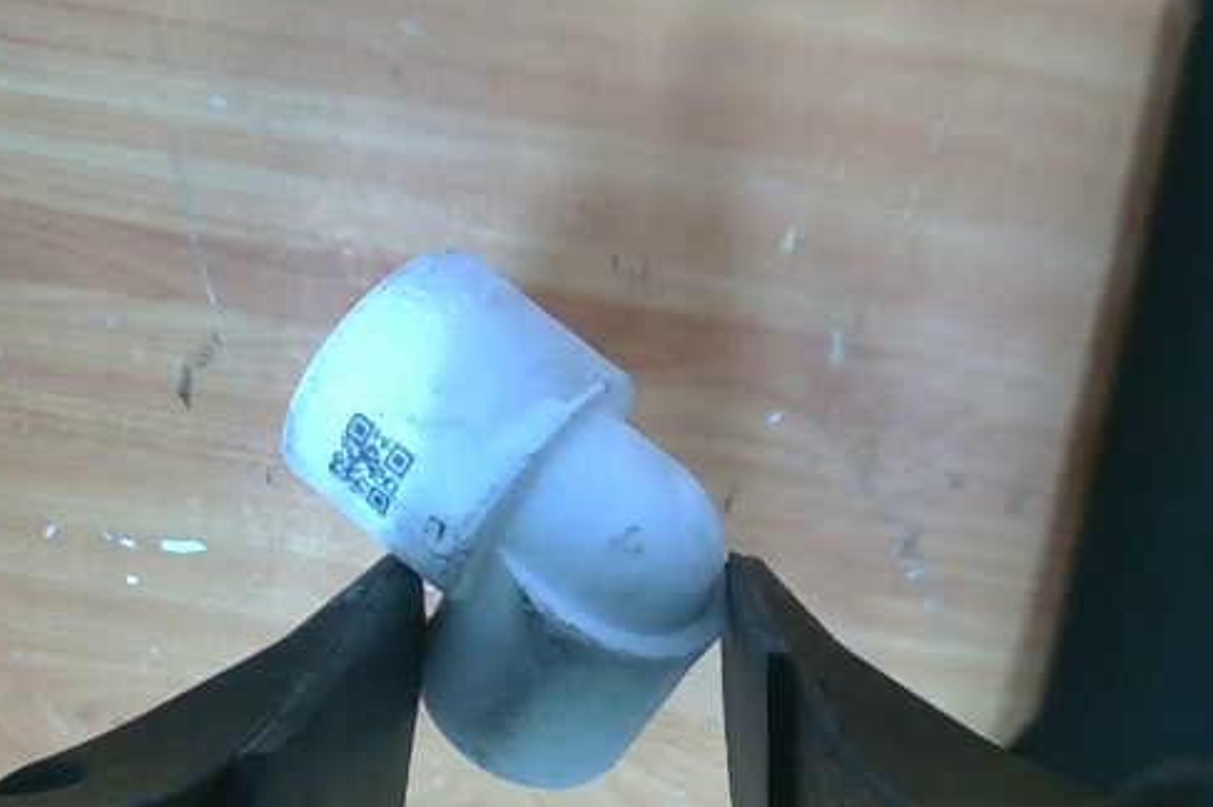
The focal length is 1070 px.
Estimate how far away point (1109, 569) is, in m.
0.19
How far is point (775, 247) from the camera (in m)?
0.18
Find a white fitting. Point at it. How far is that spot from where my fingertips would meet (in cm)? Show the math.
Where the fingertips would meet: at (573, 587), depth ≈ 14.9 cm
White fitting: at (459, 434), depth ≈ 12.2 cm
Forward = object depth - fingertip depth = 12.2 - 14.9 = -2.7 cm
Right of the fingertips ≈ -1.2 cm
Down from the fingertips ≈ -2.1 cm
Distance = √(forward² + right² + down²) = √((-2.7)² + (-1.2)² + (-2.1)²) = 3.6 cm
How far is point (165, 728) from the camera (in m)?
0.09
